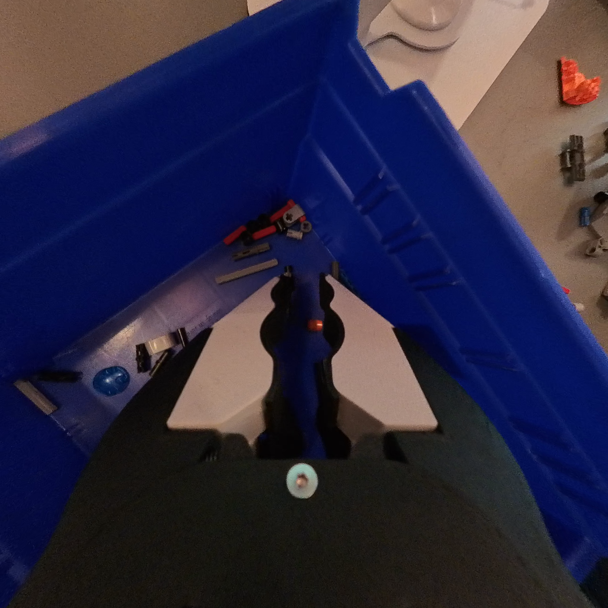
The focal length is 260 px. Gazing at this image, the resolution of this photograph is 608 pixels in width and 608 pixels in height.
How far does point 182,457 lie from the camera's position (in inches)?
2.22

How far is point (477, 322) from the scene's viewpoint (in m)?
0.111

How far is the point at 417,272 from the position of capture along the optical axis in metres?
0.119

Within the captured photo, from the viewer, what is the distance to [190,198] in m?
0.102

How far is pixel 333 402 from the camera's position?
70 millimetres

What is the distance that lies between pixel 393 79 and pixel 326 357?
20.3 centimetres

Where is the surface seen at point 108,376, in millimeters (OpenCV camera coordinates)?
(-108, 40, 141)

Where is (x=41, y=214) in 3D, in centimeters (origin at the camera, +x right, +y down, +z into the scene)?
(-6.8, -2.3, 6.6)

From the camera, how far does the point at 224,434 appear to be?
6.2 cm

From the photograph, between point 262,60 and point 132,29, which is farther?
point 132,29

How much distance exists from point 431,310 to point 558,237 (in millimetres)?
181

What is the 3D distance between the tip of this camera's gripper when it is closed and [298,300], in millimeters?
20

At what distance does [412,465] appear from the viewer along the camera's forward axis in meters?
0.055

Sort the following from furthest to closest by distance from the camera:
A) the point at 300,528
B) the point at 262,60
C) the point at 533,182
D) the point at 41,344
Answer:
1. the point at 533,182
2. the point at 41,344
3. the point at 262,60
4. the point at 300,528

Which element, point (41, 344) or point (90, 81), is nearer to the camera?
point (41, 344)

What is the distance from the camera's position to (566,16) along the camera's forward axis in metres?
0.222

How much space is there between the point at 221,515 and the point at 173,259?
0.122 metres

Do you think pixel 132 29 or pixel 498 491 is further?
pixel 132 29

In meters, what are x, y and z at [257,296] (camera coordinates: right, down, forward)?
(-0.020, -0.003, 0.112)

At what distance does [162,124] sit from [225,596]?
0.099m

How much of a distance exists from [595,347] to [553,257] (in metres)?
0.180

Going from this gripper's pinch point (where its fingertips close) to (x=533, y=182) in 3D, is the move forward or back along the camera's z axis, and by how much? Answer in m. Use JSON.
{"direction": "forward", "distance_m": 0.059}

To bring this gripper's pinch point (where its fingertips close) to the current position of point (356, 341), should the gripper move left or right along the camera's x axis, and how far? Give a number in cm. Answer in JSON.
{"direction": "right", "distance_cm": 1.8}

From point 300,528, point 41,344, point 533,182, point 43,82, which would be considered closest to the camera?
point 300,528

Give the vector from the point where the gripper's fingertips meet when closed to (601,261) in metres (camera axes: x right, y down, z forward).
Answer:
(0.259, -0.022, 0.071)

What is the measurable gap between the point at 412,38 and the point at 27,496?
0.340 m

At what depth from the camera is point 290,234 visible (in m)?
0.160
